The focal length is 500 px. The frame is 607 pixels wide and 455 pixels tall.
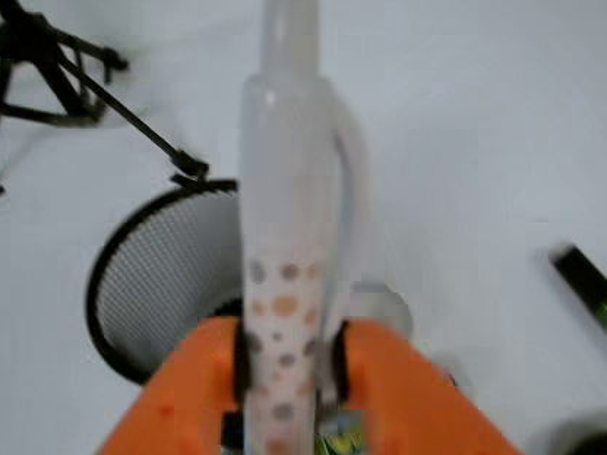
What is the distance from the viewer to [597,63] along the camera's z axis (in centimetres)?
37.8

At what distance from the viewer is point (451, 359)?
0.27 m

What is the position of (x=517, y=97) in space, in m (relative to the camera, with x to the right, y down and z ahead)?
(0.160, -0.098, 0.369)

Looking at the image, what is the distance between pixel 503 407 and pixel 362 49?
0.30m

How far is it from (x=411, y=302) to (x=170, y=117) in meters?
0.25

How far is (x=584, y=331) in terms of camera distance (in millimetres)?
267

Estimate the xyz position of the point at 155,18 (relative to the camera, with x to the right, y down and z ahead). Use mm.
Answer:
(-130, -185, 435)

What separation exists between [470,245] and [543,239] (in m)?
0.04

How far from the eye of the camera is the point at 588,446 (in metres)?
0.22

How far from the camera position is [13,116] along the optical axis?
0.35m

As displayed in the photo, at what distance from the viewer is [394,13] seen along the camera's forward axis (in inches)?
17.39

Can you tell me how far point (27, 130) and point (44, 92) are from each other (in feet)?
0.15

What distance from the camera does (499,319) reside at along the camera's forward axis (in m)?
0.28

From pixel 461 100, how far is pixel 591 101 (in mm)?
90

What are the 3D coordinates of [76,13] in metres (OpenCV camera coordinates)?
(-0.192, -0.181, 0.418)

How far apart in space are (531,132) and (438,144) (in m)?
0.07

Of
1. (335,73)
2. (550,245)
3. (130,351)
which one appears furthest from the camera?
(335,73)

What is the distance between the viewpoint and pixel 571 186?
1.047ft

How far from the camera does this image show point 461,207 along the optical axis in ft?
1.05

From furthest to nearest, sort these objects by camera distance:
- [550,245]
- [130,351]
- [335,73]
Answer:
[335,73] → [550,245] → [130,351]

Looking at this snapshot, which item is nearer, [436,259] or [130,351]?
[130,351]

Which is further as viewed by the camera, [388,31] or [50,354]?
[388,31]
